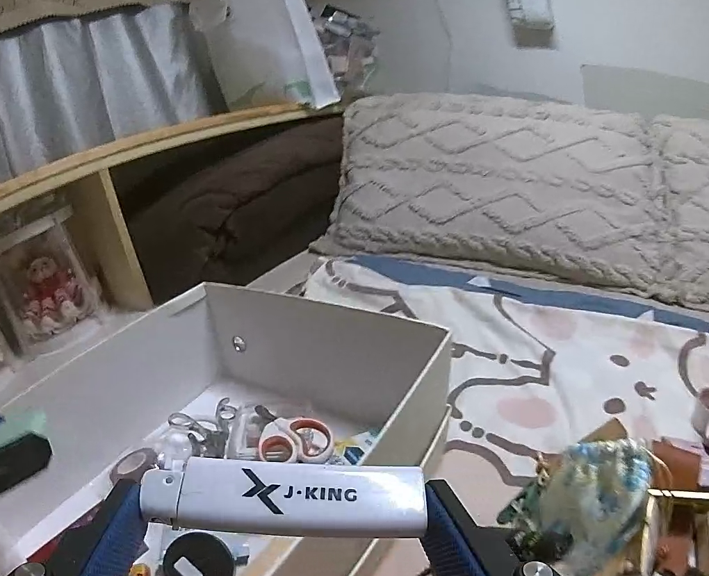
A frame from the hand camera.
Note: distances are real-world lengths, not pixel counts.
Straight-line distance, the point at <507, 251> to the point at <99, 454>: 62 centimetres.
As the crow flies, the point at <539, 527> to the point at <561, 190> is 64 centimetres.
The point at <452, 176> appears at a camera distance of 75 centimetres.
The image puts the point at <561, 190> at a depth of 69 centimetres.
